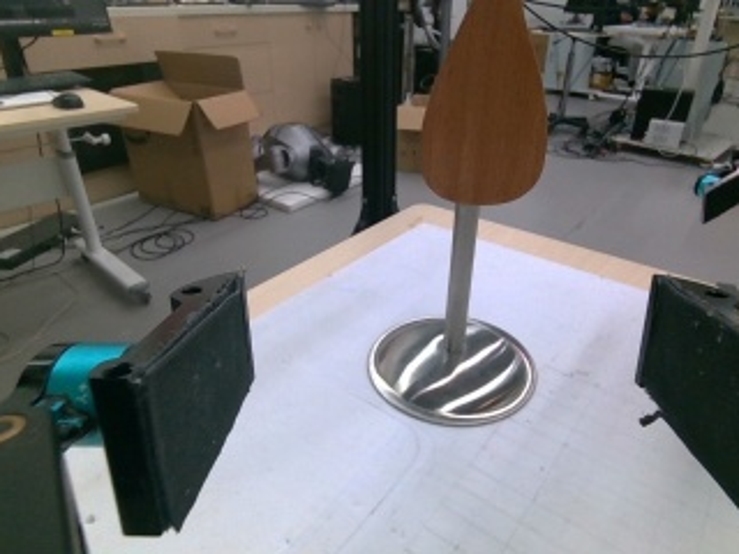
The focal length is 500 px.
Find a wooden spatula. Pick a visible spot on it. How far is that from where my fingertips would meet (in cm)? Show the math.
Where the fingertips would meet: at (437, 310), depth ≈ 11.4 cm
Wooden spatula: at (486, 128), depth ≈ 29.0 cm
Forward = object depth - fingertip depth = 29.0 - 11.4 = 17.6 cm
Right of the fingertips ≈ 4.3 cm
Down from the fingertips ≈ -9.4 cm
Straight-line distance = √(forward² + right² + down²) = √(17.6² + 4.3² + (-9.4)²) = 20.4 cm
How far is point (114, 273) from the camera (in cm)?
169.8
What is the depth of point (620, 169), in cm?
306.7
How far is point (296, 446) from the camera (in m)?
0.37
